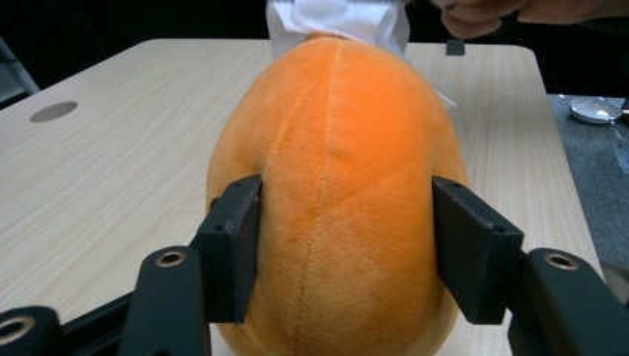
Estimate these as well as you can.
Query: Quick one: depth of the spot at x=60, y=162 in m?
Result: 0.293
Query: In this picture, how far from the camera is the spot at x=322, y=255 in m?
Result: 0.078
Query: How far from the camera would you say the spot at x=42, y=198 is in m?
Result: 0.255
